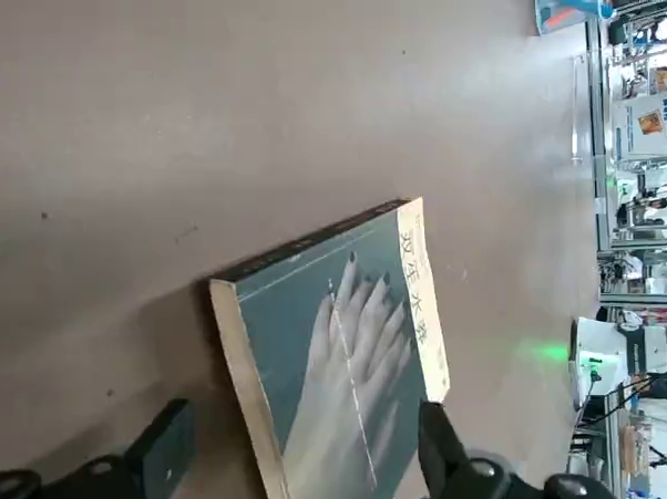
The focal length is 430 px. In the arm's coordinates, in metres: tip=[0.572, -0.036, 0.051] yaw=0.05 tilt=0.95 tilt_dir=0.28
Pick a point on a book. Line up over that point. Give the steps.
Book: pixel (327, 318)
Going straight down, the gripper lands at: (266, 402)
Offset right in the picture ≈ 0.047 m
Offset up in the picture ≈ 0.031 m
Picture right, in the arm's axes = (cos(yaw), sin(yaw)) = (cos(0.05), sin(0.05)) = (0.999, 0.050)
Picture up, in the arm's axes = (-sin(yaw), cos(yaw)) = (-0.050, 0.999)
Move = offset right × picture right + offset up × picture up = 0.047 × (0.999, 0.050) + 0.031 × (-0.050, 0.999) = (0.045, 0.033) m
New position = tip + move = (0.572, -0.036) + (0.045, 0.033) = (0.617, -0.003) m
Distance to move = √(0.045² + 0.033²) = 0.056 m
Lined up to begin with (within 0.02 m)? 0.056 ≥ 0.02, so no
